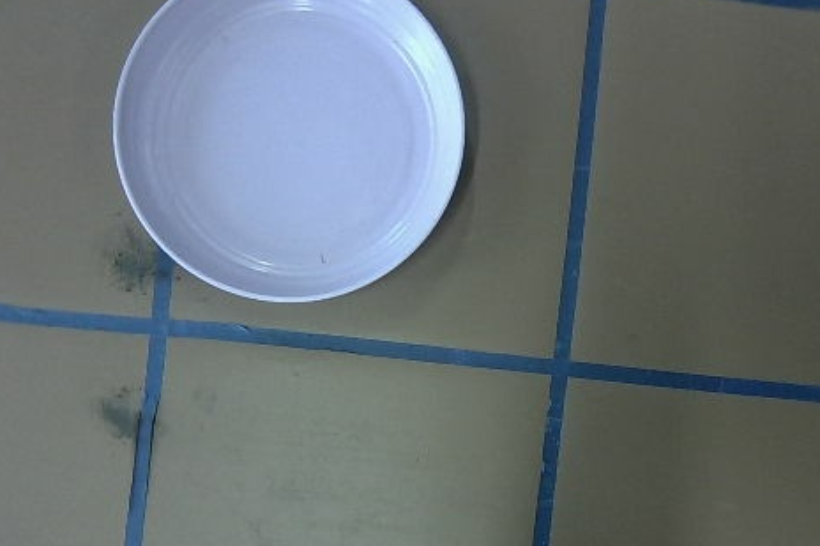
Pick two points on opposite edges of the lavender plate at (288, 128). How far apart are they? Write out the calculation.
True span ≈ 19.9 cm
Edges: (112, 128), (465, 128)
Apparent span = 465 - 112 = 353 px
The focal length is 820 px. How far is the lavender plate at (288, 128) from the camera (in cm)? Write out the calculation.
Distance from the camera = focal length · true span / apparent span = 820 · 19.9 / 353 = 46.2 cm
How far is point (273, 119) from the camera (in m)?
0.48
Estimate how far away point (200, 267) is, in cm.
46.2
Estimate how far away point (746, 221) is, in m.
0.49
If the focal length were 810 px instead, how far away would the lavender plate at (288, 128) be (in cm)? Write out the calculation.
Distance from the camera = focal length · true span / apparent span = 810 · 19.9 / 353 = 45.7 cm
